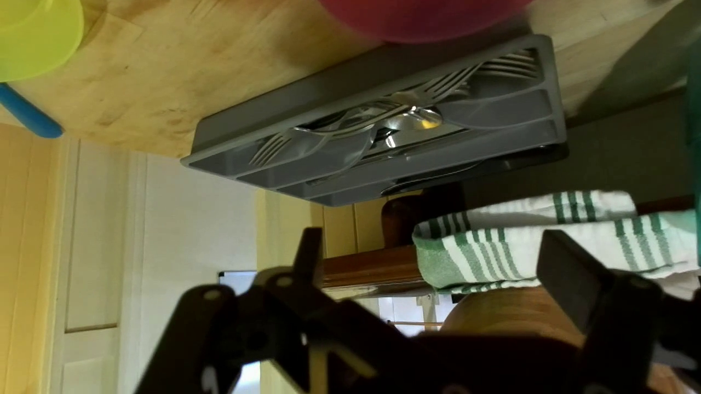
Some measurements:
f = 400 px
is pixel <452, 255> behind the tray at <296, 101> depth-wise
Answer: Yep.
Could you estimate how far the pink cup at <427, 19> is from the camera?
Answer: 5.1 in.
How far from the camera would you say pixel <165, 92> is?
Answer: 12.7 in.
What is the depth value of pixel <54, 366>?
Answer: 53.2 in.
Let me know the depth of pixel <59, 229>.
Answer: 57.4 in.
